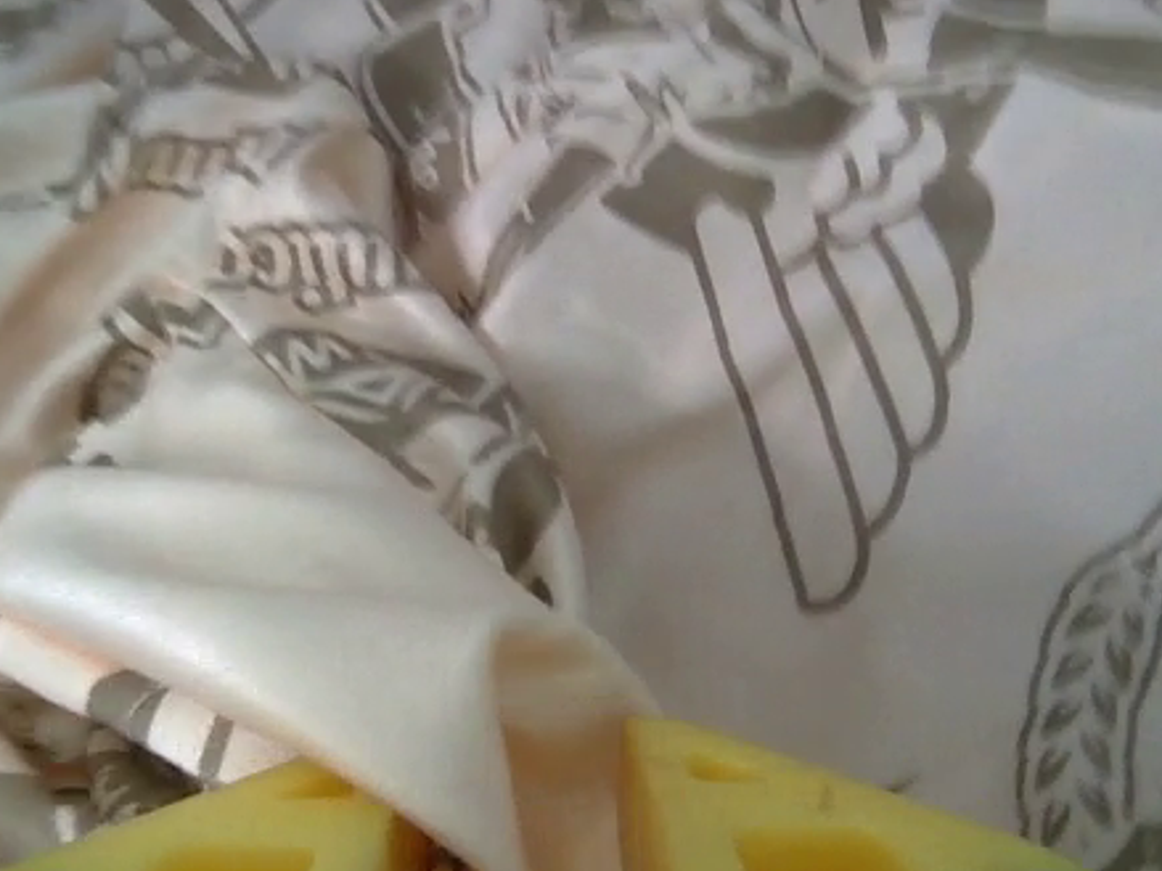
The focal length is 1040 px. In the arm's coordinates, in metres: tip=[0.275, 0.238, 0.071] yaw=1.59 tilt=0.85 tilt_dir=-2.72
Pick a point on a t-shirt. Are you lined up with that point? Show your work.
T-shirt: pixel (538, 726)
Where the gripper would land if lowered vertically: (526, 773)
Offset right in the picture ≈ 0.002 m
Offset up in the picture ≈ 0.004 m
Picture right, in the arm's axes = (cos(yaw), sin(yaw)) = (cos(1.59), sin(1.59)) = (-0.019, 1.000)
Picture up, in the arm's axes = (-sin(yaw), cos(yaw)) = (-1.000, -0.019)
Move = offset right · picture right + offset up · picture up = 0.002 · (-0.019, 1.000) + 0.004 · (-1.000, -0.019) = (-0.004, 0.002) m
New position = tip + move = (0.275, 0.238) + (-0.004, 0.002) = (0.271, 0.240) m
Length of the move = √((-0.004)² + 0.002²) = 0.004 m
Lined up (within 0.02 m)? 0.004 < 0.02, so yes
